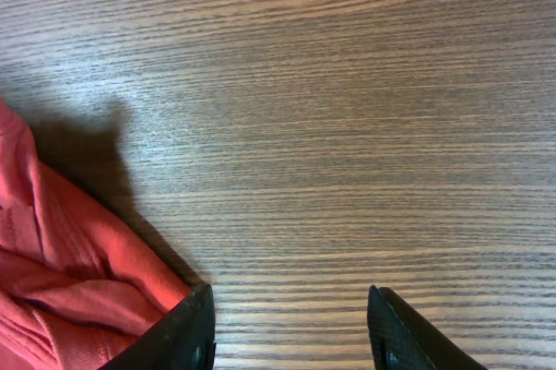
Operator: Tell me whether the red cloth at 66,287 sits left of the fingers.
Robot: Yes
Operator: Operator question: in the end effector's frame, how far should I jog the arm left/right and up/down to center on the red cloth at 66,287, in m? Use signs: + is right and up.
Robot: -0.119, -0.056
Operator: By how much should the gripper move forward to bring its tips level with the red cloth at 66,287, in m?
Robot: 0.065
